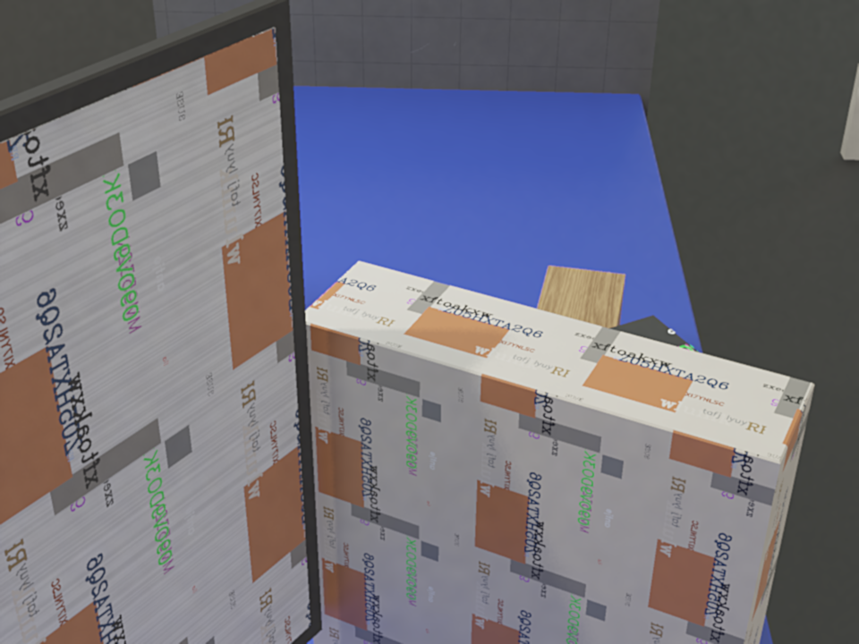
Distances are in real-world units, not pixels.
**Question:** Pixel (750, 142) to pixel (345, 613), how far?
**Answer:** 304.9 centimeters.

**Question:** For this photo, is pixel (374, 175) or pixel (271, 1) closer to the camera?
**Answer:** Pixel (271, 1).

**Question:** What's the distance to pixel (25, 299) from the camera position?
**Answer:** 41.5 centimeters.

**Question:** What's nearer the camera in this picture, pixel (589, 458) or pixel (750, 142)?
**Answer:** Pixel (589, 458).

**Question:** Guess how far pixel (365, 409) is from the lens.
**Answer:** 56.9 centimeters.

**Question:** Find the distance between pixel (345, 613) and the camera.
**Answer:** 64.7 centimeters.

